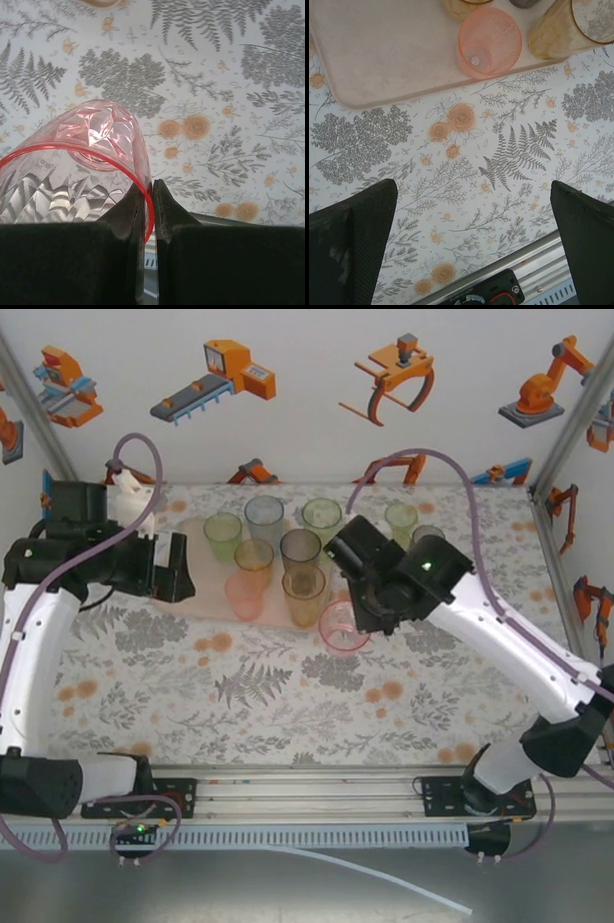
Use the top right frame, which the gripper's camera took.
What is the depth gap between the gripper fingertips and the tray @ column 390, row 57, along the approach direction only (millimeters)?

259 mm.

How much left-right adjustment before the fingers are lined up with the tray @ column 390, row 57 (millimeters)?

Left by 122 mm.

